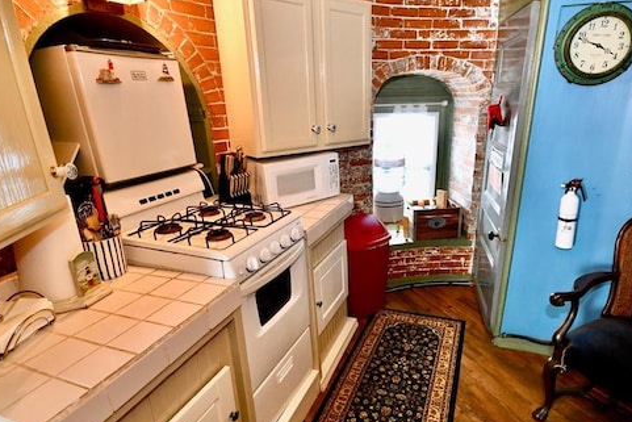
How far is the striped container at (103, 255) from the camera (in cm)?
134.2
